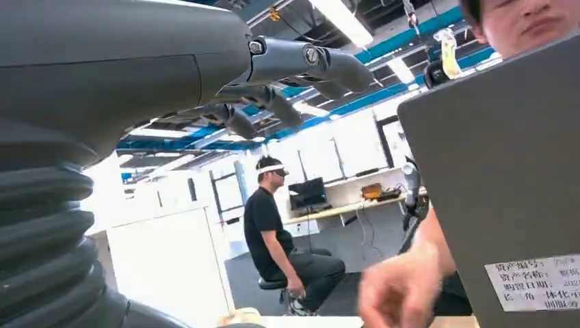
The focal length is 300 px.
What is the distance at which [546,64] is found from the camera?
0.11m

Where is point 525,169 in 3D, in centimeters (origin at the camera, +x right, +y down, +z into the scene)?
(9.8, 0.2, 12.2)

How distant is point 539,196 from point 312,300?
6.007 ft

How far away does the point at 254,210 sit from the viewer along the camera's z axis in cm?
185.6

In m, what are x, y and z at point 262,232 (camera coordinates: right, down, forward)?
(-0.165, 0.408, 1.813)

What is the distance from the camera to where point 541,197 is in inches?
4.81

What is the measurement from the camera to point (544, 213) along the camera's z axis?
0.405ft

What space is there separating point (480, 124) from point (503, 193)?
0.03 metres

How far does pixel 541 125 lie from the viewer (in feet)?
0.38

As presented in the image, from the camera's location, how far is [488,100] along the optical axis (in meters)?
0.12

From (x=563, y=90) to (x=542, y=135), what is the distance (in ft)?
0.06

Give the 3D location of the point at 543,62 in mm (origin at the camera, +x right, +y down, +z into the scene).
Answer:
(94, -38, 109)

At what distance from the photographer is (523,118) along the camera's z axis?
117mm

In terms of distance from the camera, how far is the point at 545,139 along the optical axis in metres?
0.12

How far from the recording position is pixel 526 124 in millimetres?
117
